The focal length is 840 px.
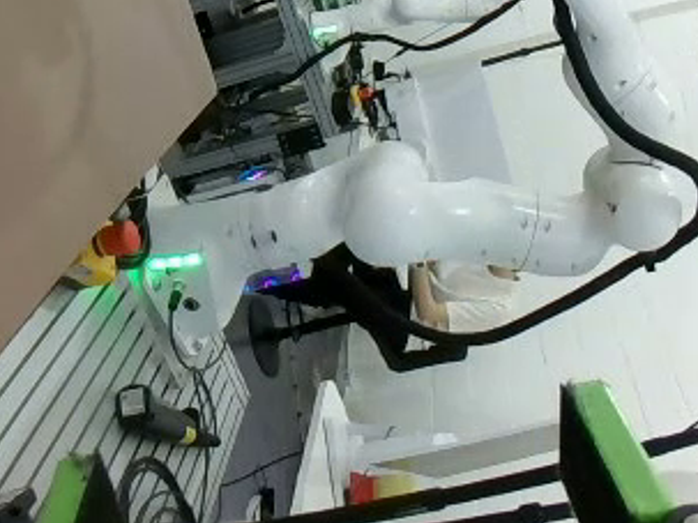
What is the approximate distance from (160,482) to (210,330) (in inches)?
9.23

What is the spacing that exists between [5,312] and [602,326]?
366.9 centimetres

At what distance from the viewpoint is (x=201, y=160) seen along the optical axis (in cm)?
317.5

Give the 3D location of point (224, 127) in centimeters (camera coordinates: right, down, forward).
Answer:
(-47.3, -50.8, 312.1)

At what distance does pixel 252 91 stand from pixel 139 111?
207.7cm

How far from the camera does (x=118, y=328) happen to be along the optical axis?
998 millimetres

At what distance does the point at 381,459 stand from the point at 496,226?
45.3 cm

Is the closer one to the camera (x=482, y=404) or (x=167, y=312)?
(x=167, y=312)

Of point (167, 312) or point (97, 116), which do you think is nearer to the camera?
point (97, 116)

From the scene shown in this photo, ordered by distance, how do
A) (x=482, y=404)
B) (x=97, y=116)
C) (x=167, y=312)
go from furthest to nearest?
(x=482, y=404), (x=167, y=312), (x=97, y=116)

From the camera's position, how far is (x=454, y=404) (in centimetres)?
382.9

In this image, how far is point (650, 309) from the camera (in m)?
3.912

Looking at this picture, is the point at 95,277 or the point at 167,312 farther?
the point at 167,312

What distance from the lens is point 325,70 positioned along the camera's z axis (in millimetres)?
2868

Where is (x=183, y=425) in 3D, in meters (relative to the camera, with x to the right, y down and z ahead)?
(-0.218, 0.218, 1.074)

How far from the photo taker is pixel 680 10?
403.9 centimetres

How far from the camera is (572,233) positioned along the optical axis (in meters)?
1.071

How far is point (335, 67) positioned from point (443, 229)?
6.591 feet

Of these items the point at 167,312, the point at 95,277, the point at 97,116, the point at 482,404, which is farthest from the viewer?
the point at 482,404

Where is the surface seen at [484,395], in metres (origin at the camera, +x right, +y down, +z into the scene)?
(0.634, 0.624, 3.819)

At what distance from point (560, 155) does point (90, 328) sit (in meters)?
3.813

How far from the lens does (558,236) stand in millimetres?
1071

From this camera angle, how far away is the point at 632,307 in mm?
3963
